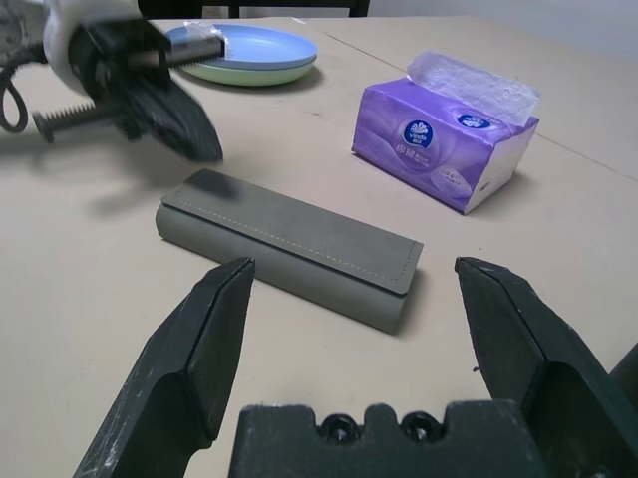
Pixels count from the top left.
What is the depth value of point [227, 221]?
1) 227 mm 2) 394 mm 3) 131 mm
1
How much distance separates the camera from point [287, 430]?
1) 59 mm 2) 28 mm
1
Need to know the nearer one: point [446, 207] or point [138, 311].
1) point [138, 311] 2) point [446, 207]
1
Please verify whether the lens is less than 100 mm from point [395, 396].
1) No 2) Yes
1
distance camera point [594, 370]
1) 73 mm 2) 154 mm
1
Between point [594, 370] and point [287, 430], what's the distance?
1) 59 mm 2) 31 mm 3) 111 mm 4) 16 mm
1
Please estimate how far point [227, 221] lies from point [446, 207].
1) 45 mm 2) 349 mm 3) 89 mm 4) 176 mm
4
